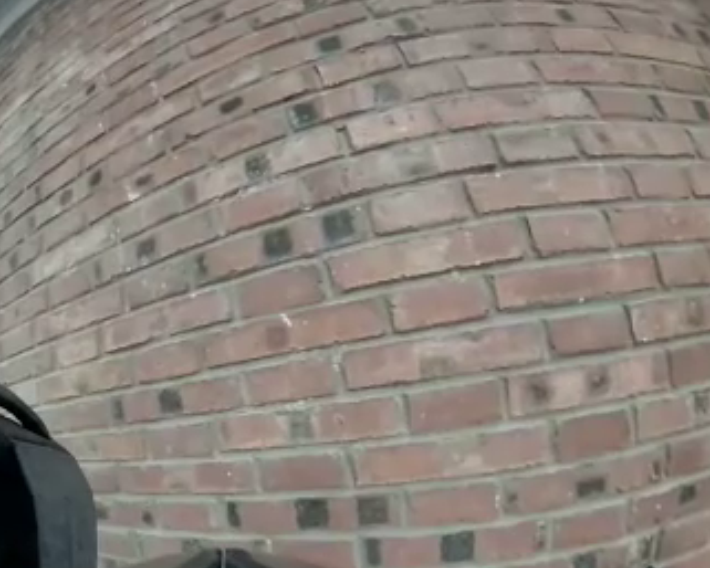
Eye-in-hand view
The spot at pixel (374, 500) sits 36 cm from the camera.
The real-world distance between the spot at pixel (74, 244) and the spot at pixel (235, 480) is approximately 50 cm.
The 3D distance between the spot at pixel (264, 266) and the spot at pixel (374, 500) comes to 33 cm.
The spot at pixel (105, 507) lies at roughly 35 cm from the camera.
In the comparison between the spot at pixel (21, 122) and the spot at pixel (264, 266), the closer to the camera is the spot at pixel (264, 266).
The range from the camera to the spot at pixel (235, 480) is 37 cm.
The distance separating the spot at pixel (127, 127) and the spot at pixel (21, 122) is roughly 41 cm.
